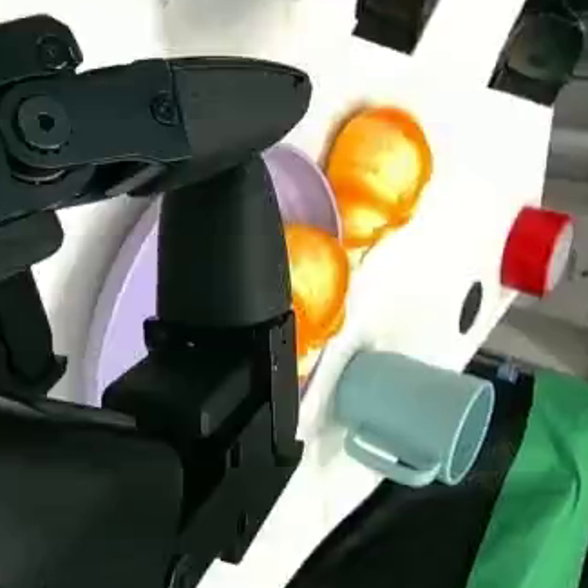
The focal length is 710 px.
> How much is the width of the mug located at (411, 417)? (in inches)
4.6 in
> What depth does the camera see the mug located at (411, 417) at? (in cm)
About 49.2 cm.
